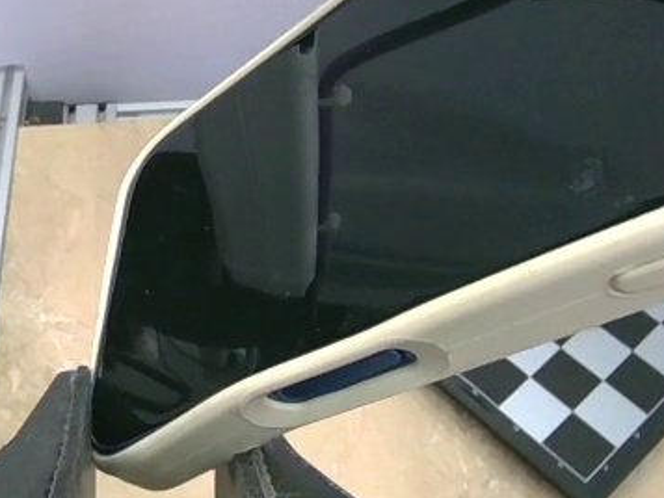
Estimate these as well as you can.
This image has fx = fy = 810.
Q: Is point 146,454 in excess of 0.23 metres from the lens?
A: no
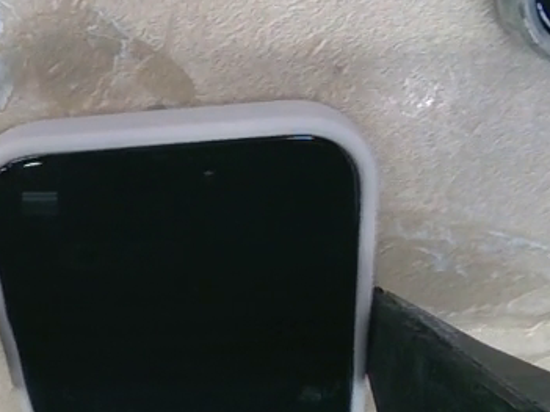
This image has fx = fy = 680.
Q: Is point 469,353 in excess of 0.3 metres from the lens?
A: no
